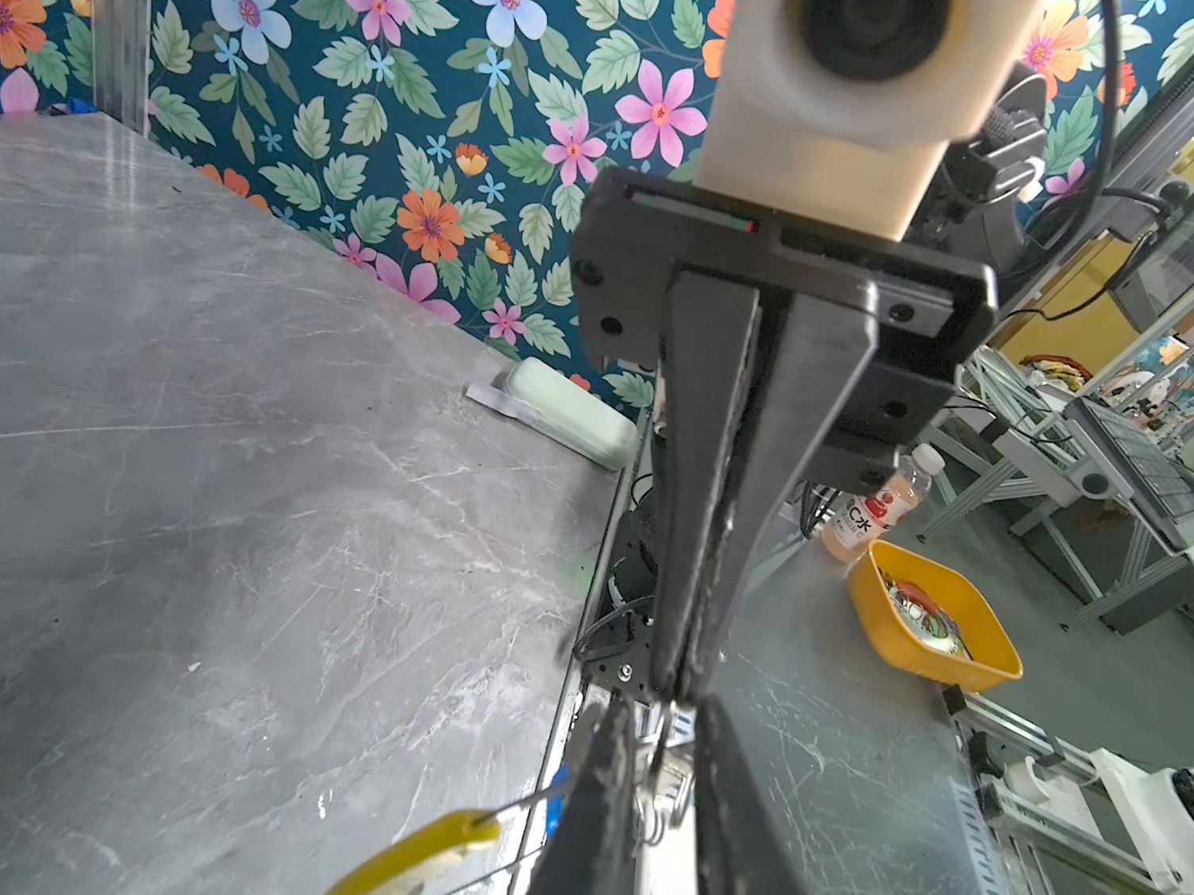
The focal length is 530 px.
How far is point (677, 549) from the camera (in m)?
0.105
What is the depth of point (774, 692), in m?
0.560
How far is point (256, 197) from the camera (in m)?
0.701
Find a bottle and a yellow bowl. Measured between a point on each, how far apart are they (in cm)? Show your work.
Bottle: at (861, 525), depth ≈ 75.9 cm
Yellow bowl: at (994, 664), depth ≈ 74.3 cm
Difference across the image ≈ 25.4 cm
Depth difference = 75.9 − 74.3 = 1.6 cm
Distance = √(difference across the image² + depth difference²) = √(25.4² + 1.6²) = 25.5 cm
